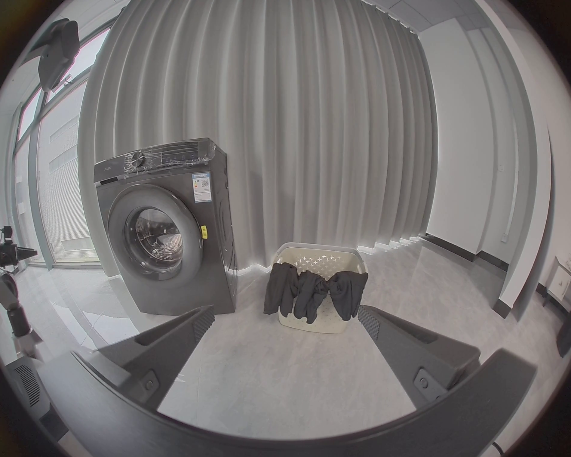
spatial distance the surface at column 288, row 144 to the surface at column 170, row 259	97cm
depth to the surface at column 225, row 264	67cm
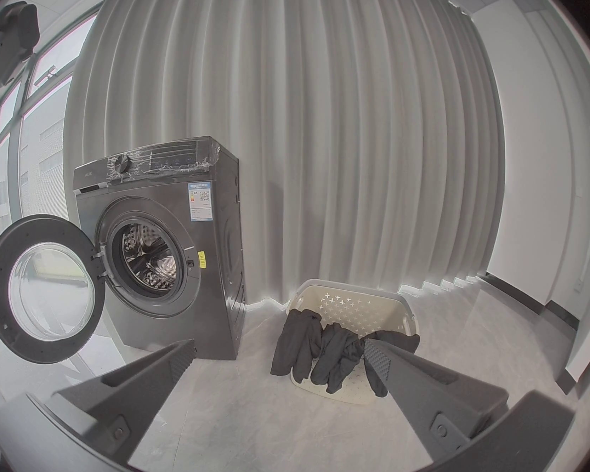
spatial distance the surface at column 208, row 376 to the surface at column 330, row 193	101cm
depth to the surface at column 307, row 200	100cm
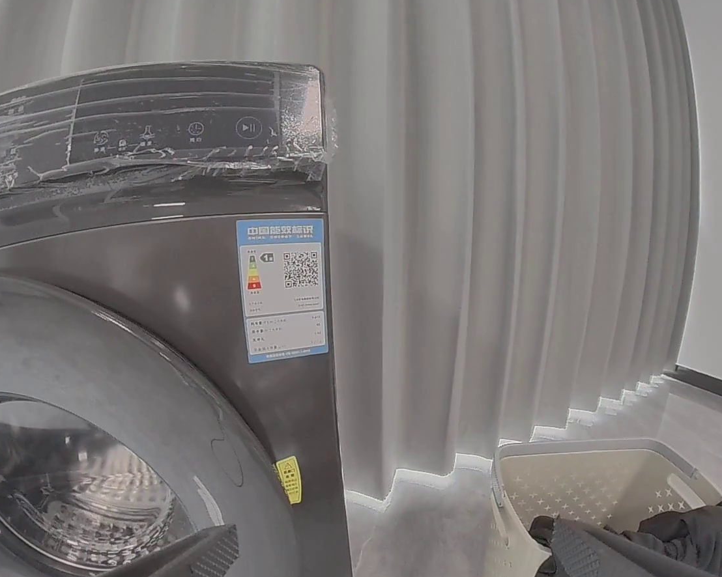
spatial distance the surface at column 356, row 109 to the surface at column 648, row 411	173cm
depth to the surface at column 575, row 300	106cm
